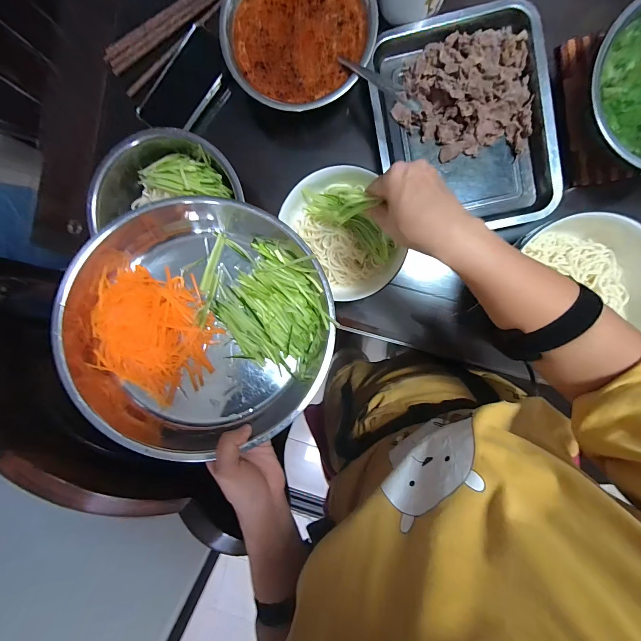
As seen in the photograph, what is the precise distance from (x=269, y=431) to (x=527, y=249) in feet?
1.365

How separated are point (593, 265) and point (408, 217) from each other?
1.044ft

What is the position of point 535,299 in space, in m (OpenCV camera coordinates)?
(0.178, -0.018, 0.258)

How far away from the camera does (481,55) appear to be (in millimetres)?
435

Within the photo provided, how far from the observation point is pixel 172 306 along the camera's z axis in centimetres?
34.9

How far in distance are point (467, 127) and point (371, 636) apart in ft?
1.852

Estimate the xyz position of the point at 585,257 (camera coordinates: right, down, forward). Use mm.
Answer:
(358, -85, 421)

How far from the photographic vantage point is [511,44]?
1.413 feet

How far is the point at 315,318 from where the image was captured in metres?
0.370

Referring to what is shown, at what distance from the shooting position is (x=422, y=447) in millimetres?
279

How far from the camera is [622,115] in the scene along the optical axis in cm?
40.5

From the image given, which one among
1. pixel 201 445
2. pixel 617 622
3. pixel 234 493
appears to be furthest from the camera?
pixel 201 445

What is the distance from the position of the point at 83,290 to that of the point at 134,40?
16.66 inches

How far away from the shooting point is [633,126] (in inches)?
15.92

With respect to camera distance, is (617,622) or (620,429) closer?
(617,622)

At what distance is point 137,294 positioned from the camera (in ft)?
1.098

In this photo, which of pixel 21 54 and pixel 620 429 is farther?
pixel 21 54

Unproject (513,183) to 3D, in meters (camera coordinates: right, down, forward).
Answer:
(0.287, -0.203, 0.463)

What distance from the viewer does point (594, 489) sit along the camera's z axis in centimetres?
20.5

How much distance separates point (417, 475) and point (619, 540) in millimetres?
122

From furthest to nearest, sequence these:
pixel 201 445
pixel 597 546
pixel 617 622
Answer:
pixel 201 445 → pixel 597 546 → pixel 617 622

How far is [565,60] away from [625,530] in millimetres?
583

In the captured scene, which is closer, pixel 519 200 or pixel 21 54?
pixel 519 200
